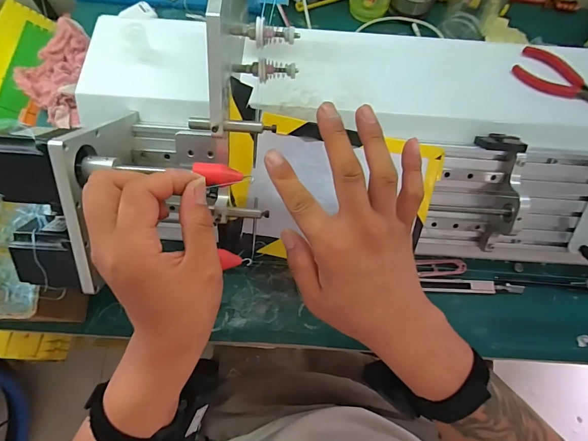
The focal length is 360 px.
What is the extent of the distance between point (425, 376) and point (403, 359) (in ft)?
0.073

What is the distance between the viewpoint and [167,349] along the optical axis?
0.866 ft

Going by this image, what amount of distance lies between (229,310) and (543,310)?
1.316ft

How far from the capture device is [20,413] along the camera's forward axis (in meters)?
0.969

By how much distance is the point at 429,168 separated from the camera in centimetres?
36.1

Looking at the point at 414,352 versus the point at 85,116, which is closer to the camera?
the point at 414,352

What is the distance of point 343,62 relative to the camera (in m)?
0.399

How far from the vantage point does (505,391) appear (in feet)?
1.029

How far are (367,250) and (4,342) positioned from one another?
491 millimetres

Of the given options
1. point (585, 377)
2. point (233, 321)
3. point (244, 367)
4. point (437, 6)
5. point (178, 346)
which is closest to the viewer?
point (178, 346)

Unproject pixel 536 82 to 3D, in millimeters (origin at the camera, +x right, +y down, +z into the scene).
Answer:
(271, -154, 398)

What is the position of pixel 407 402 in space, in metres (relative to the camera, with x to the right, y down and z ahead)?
(0.110, 0.176, 0.343)

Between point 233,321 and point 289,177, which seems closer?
point 289,177

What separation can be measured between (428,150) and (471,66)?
0.134 meters

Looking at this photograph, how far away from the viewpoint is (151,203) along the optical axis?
241 millimetres

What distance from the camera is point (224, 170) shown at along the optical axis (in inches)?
11.49

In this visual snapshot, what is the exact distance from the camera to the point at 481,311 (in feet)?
1.451

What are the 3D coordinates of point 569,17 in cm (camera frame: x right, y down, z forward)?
(46.9, -34.6, 60.6)

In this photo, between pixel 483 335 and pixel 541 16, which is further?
pixel 541 16

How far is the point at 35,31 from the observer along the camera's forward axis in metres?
0.618

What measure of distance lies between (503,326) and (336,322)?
27.0 cm

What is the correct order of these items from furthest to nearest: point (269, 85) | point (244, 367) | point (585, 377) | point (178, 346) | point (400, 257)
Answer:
point (585, 377) > point (244, 367) > point (269, 85) > point (400, 257) > point (178, 346)

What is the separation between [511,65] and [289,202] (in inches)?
12.49
